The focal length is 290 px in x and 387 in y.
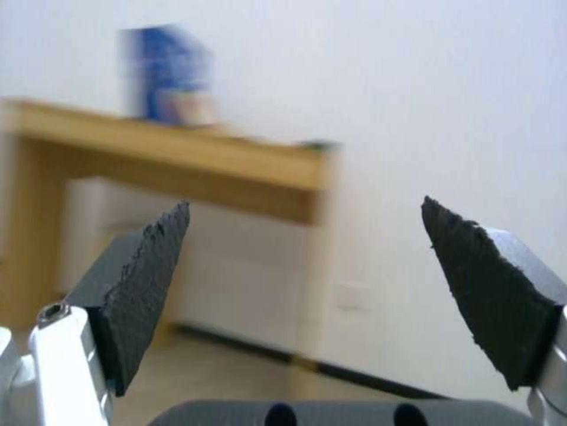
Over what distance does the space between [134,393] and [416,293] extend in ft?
4.087

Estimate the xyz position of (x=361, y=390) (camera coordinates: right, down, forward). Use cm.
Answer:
(36.4, 63.5, 136.4)

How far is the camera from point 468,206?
1.335 metres

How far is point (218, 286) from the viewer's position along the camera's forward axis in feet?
4.800

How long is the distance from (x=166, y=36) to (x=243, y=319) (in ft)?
3.385

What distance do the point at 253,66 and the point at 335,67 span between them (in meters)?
0.406

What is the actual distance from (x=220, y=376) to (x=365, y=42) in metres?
1.335

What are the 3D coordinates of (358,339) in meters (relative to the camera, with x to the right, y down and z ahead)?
(0.361, 0.466, 1.400)

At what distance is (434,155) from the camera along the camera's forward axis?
1.348 m

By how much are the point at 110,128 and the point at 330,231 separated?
3.242 feet

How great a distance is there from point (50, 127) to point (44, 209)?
1.587ft

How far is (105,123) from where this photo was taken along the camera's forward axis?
3.566 ft

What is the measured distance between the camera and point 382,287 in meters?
1.385

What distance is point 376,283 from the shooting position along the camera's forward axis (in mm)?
1388

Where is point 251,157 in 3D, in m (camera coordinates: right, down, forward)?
(-0.111, -0.137, 0.966)

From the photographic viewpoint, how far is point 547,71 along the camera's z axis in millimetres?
1287

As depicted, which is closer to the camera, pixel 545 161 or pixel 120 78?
pixel 545 161

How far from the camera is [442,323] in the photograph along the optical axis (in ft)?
4.456

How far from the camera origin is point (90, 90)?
1.564m
